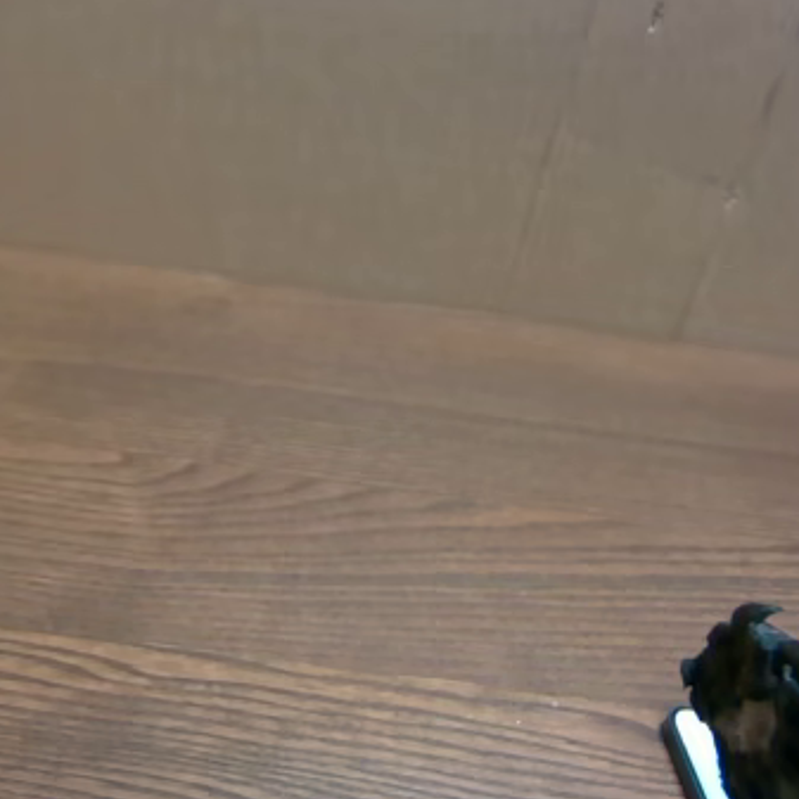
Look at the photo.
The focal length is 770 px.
- Is the fingertip distance to the phone at (681, 736) shorter than 100mm?
- nope
